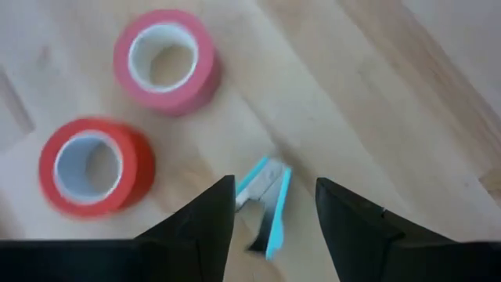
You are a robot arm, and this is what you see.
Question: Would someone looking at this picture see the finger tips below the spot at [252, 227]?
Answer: No.

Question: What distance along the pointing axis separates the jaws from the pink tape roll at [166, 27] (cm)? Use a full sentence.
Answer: Ignoring sideways offset, the pink tape roll at [166, 27] is ahead of the fingertips along the gripper's axis by 7.3 centimetres.

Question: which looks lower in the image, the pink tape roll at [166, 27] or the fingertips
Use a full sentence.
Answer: In the image, the fingertips appear lower than the pink tape roll at [166, 27].

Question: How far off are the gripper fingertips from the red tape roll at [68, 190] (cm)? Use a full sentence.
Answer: The straight-line distance between the gripper tips and the red tape roll at [68, 190] is 13.1 centimetres.

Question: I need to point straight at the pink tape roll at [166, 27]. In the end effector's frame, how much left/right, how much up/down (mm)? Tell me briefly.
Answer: Go 63 millimetres left and 69 millimetres up.

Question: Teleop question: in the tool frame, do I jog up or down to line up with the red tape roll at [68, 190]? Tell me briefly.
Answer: It's down in the gripper's frame.

